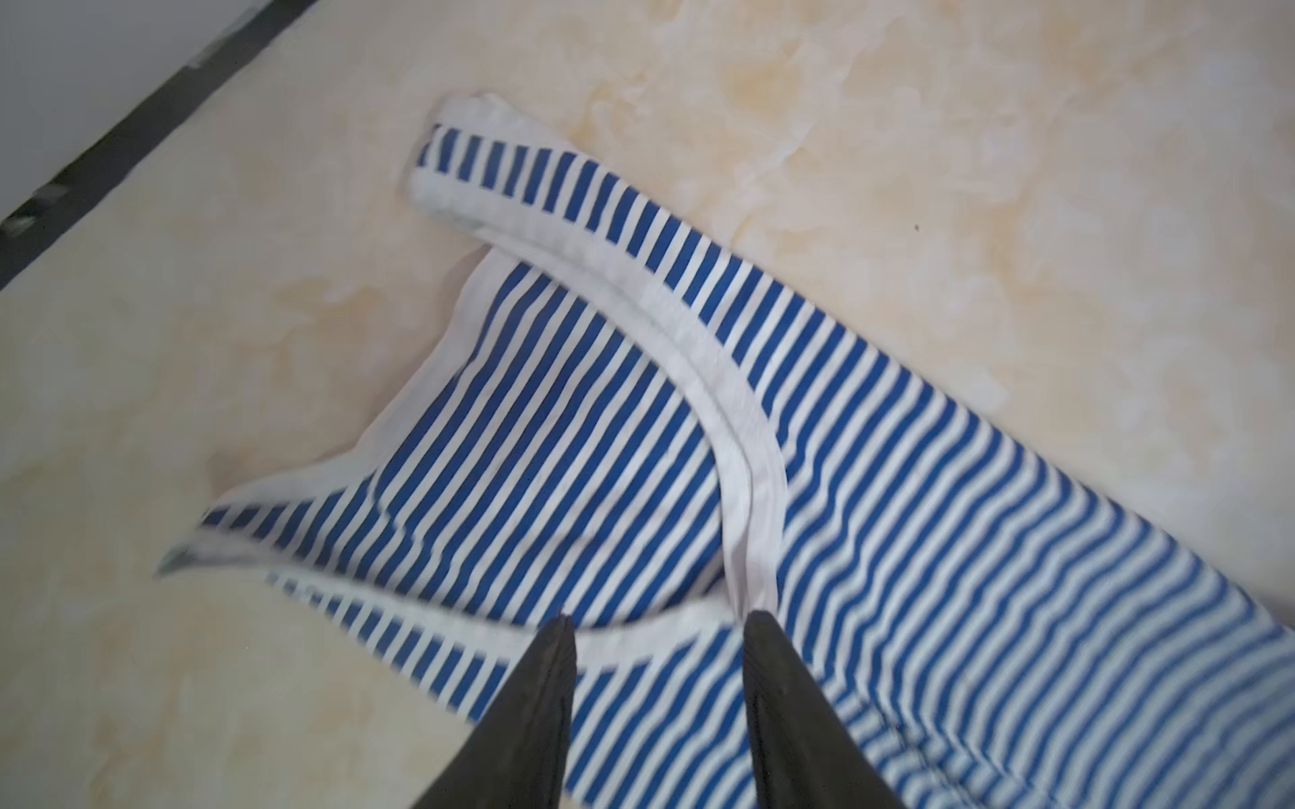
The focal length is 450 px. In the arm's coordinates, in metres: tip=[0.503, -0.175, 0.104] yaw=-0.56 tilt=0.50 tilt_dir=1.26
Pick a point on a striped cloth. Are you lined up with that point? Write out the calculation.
Striped cloth: pixel (1036, 658)
Where the gripper would land: (676, 530)
Error right in the picture: about 0.134 m
Error up in the picture: about -0.041 m
Picture right, in the arm's axes = (cos(yaw), sin(yaw)) = (cos(-0.56), sin(-0.56)) = (0.847, -0.531)
Picture up, in the arm's axes = (-sin(yaw), cos(yaw)) = (0.531, 0.847)
Move = error right * picture right + error up * picture up = 0.134 * (0.847, -0.531) + (-0.041) * (0.531, 0.847) = (0.092, -0.106) m
New position = tip + move = (0.503, -0.175) + (0.092, -0.106) = (0.595, -0.281) m
Distance to move = sqrt(0.092^2 + (-0.106)^2) = 0.140 m
Lined up (within 0.02 m)? 0.140 >= 0.02, so no
